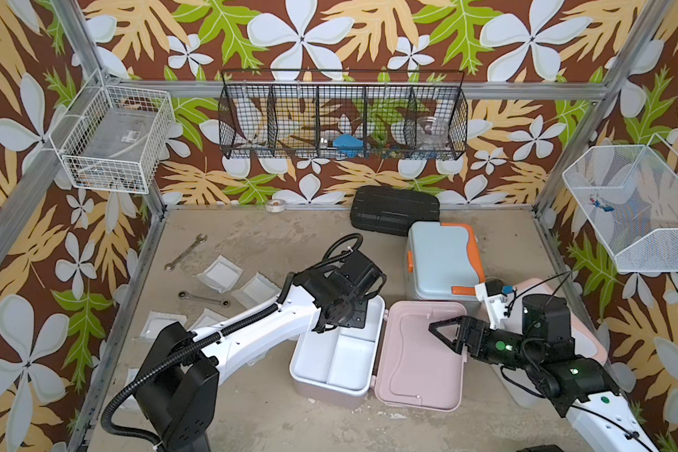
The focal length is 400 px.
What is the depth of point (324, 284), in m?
0.623
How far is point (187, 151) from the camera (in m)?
1.119
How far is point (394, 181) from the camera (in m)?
1.195
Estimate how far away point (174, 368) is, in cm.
50.8
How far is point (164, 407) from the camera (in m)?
0.463
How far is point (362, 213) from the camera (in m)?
1.131
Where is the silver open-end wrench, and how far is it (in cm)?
(199, 237), 115.6 cm
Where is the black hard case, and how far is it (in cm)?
(393, 209), 112.1 cm
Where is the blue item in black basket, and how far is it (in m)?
(349, 146), 0.964 m
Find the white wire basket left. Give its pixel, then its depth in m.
(112, 144), 0.866 m
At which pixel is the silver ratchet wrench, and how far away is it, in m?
(184, 295), 1.031 m
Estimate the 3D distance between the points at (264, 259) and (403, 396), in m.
0.551
